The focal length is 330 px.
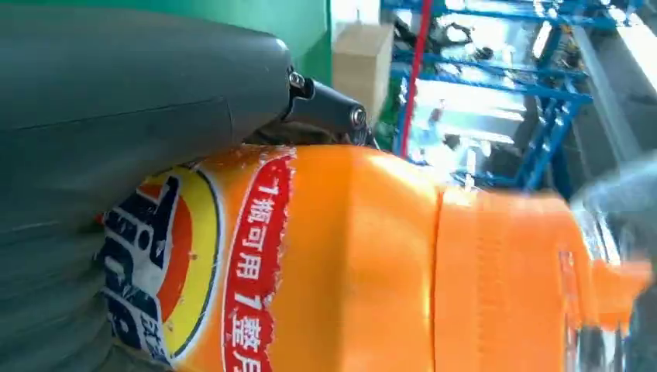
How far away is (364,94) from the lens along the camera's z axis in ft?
2.78

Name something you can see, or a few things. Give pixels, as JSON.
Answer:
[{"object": "bottle", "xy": [373, 264]}]
